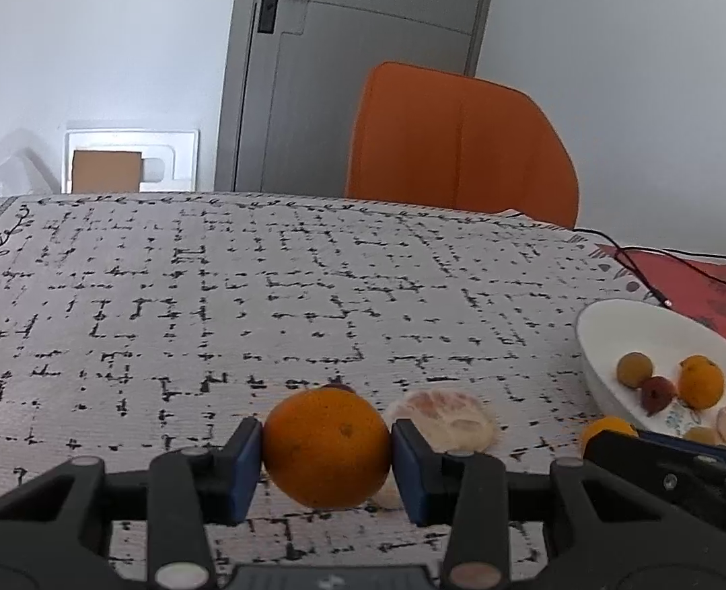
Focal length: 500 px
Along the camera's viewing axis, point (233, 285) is 341 millimetres out.
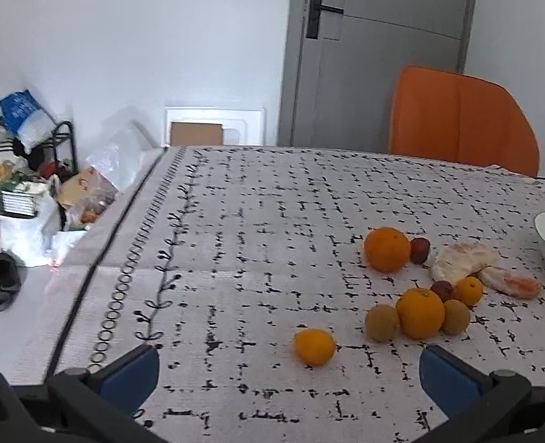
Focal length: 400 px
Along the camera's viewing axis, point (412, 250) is 365 millimetres out.
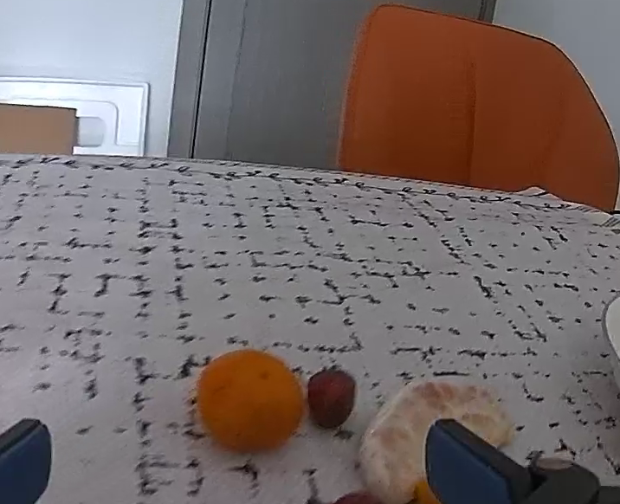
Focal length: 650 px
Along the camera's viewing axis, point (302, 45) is 1711 millimetres out.
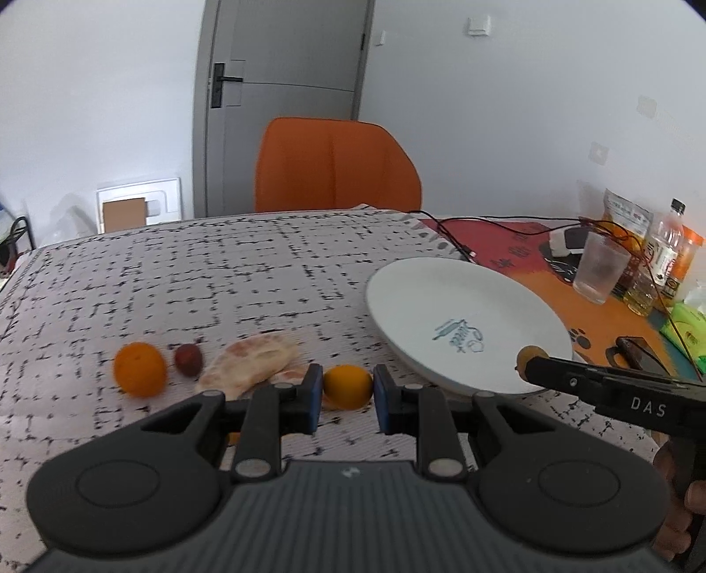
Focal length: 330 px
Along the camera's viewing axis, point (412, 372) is 264 millimetres out.
